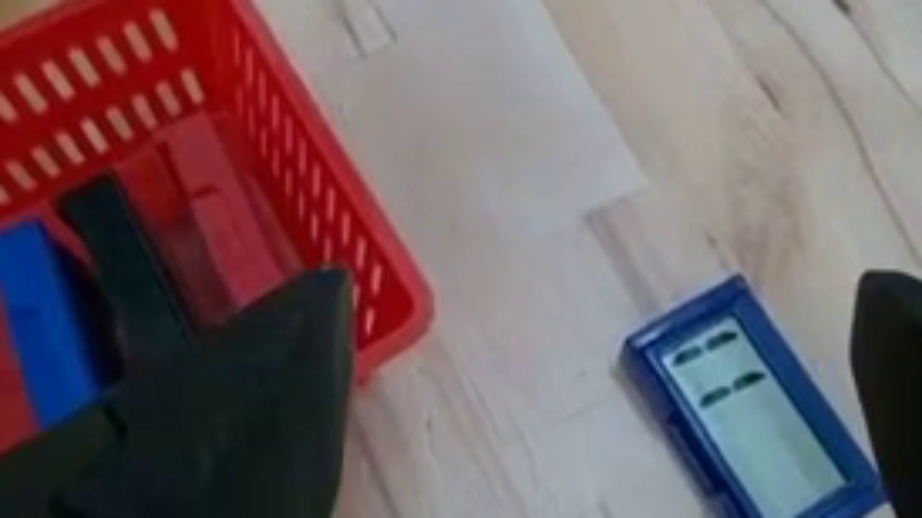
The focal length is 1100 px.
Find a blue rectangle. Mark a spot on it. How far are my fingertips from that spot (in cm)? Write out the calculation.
Where the fingertips would meet: pixel (610, 317), depth ≈ 10.9 cm
Blue rectangle: pixel (785, 502), depth ≈ 25.4 cm
Forward = object depth − fingertip depth = 25.4 − 10.9 = 14.5 cm
Right of the fingertips ≈ 5.5 cm
Down from the fingertips ≈ 6.8 cm
Total distance = √(forward² + right² + down²) = √(14.5² + 5.5² + 6.8²) = 16.9 cm
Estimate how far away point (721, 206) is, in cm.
29.8
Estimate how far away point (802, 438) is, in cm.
25.9
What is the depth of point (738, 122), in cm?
30.9
